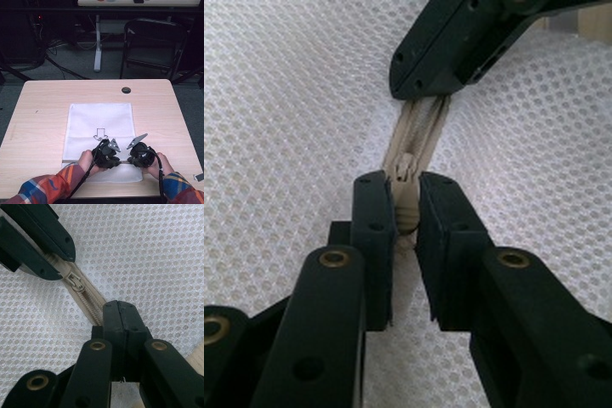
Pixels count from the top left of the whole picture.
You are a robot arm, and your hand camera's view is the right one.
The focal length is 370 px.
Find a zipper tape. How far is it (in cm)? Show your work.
Location: (417, 128)
Endpoints: (386, 155), (428, 166)
Size in the image = √((428 − 386)² + (166 − 155)²) = 43 px
Real size ≈ 1.4 cm
Depth = focal length × real size / size in the image = 370 × 1.4 / 43 = 12.0 cm
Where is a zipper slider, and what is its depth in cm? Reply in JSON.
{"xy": [405, 180], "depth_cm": 10.7}
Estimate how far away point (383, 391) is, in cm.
10.4
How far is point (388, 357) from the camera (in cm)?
10.7
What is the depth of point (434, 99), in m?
0.128
